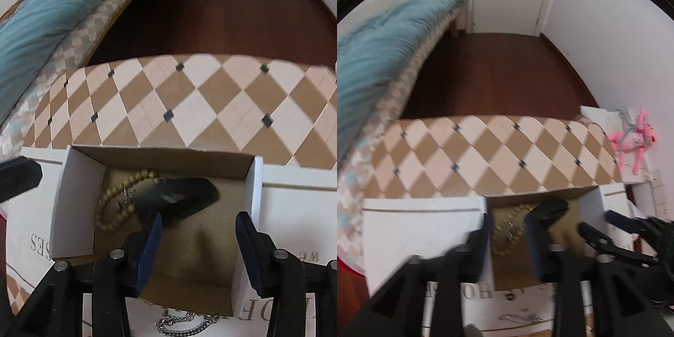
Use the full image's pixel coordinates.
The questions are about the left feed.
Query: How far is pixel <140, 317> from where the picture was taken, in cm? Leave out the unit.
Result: 18.3
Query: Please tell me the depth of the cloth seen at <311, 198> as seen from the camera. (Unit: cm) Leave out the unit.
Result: 16.5
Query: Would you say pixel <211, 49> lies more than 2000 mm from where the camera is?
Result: No
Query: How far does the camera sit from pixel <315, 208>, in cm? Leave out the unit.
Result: 16.1
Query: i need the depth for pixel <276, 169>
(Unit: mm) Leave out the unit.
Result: 186
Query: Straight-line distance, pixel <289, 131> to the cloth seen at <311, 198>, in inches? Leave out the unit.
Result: 3.2
